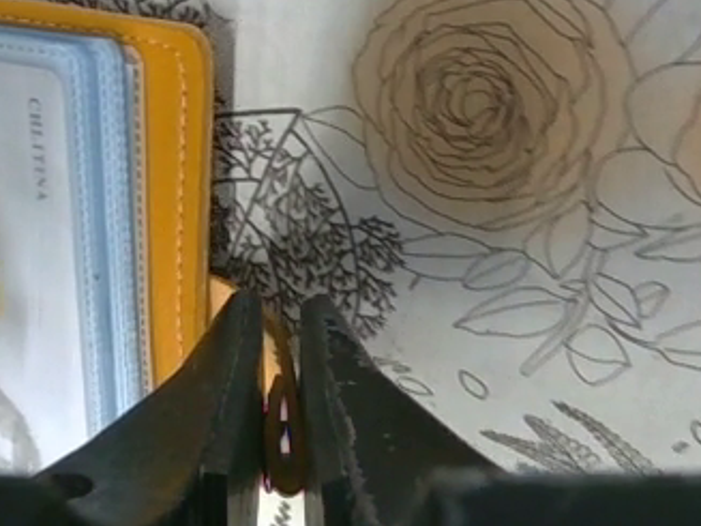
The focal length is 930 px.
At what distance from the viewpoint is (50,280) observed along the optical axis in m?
0.161

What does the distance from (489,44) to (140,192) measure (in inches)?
2.41

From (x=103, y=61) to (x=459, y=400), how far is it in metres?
0.079

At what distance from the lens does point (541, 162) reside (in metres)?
0.135

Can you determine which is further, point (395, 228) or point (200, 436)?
point (395, 228)

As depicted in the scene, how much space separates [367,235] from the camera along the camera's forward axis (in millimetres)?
150

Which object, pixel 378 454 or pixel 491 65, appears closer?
pixel 378 454

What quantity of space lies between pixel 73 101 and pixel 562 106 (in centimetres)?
7.4

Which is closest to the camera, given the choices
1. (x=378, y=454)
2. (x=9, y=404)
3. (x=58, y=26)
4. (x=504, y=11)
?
(x=378, y=454)

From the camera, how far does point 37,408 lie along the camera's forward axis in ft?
0.576

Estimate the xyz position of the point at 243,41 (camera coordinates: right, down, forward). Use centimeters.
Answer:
(-1.7, -3.5, 14.4)

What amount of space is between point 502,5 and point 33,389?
0.111 m

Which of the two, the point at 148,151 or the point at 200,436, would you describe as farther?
the point at 148,151

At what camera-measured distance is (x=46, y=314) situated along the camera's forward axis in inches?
6.49

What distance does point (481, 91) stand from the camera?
13.4cm

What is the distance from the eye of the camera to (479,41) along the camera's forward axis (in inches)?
5.17

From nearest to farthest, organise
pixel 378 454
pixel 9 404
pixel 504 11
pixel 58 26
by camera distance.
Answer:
1. pixel 378 454
2. pixel 504 11
3. pixel 58 26
4. pixel 9 404

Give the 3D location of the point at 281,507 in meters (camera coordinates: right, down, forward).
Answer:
(-0.013, 0.046, 0.179)

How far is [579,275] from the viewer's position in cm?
14.0

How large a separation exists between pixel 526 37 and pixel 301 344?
53 millimetres

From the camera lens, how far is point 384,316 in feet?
0.507

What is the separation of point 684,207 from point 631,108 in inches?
0.61

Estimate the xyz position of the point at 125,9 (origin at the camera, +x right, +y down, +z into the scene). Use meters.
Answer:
(-0.038, -0.042, 0.150)
